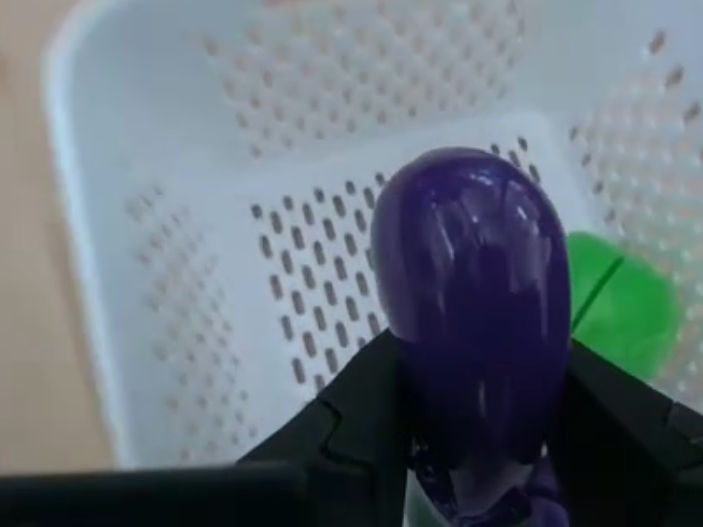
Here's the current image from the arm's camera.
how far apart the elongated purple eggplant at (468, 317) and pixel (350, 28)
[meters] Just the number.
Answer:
0.105
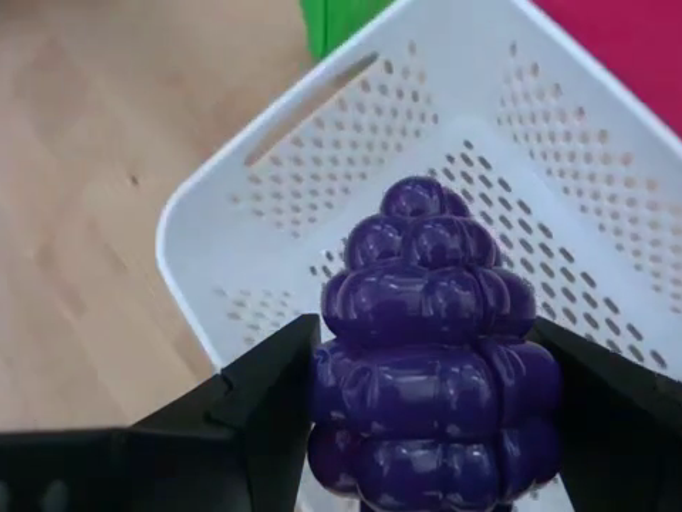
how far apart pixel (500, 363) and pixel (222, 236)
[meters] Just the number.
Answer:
0.154
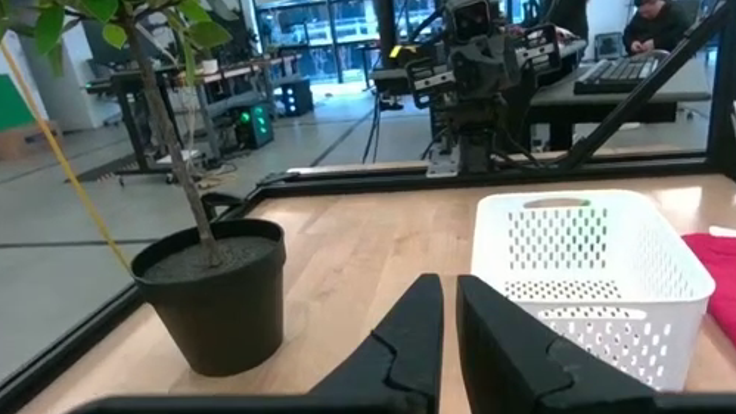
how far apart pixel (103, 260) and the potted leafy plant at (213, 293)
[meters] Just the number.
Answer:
2.838
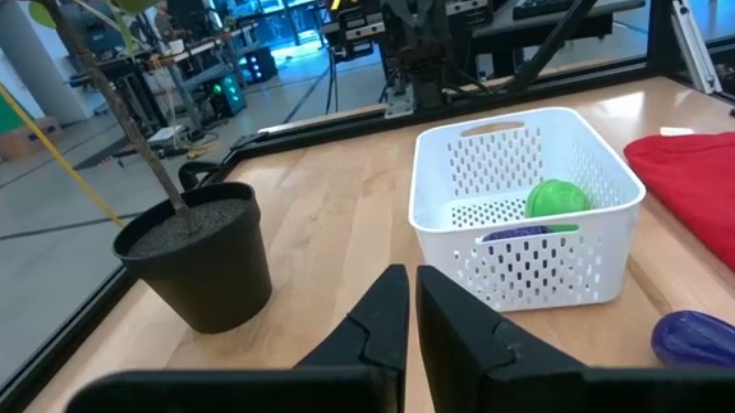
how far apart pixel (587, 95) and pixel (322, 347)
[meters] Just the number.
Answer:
0.704
